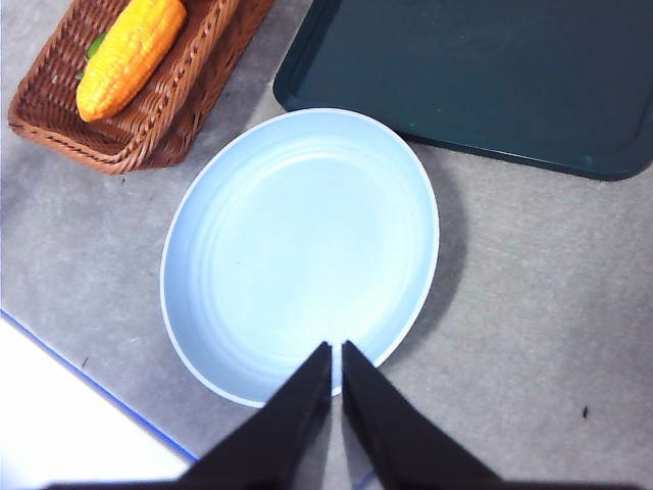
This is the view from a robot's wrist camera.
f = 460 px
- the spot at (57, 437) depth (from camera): 35.0 centimetres.
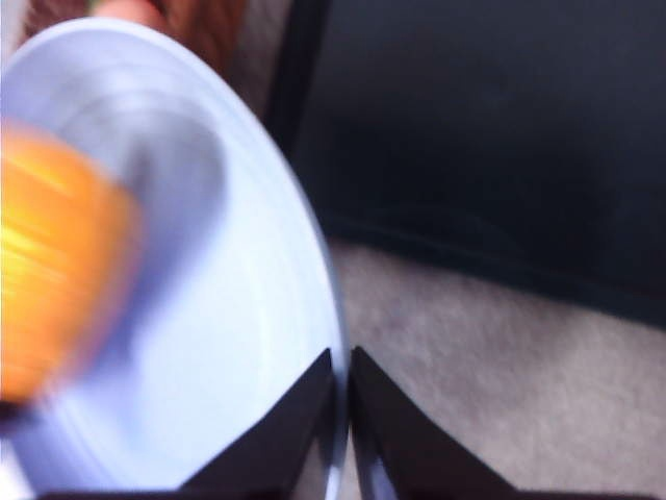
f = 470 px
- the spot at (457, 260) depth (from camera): 21.3 centimetres.
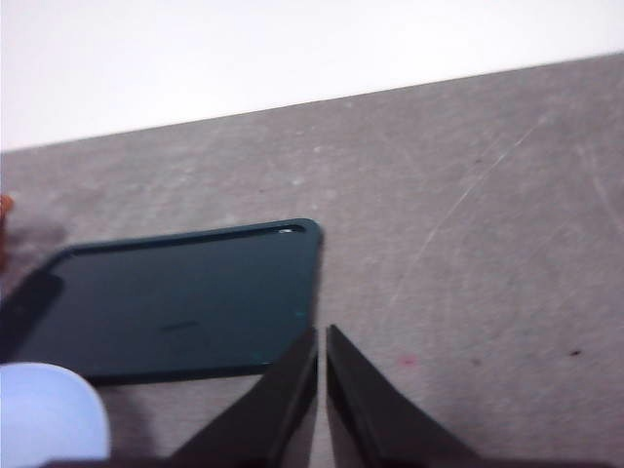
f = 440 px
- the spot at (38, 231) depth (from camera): 49.3 centimetres.
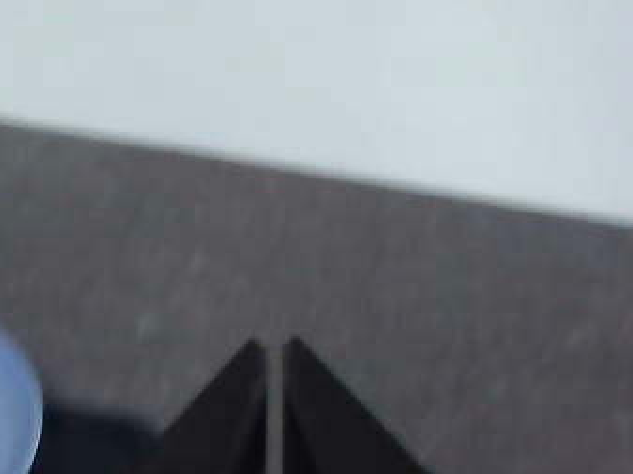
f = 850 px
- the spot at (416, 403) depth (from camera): 50.5 centimetres.
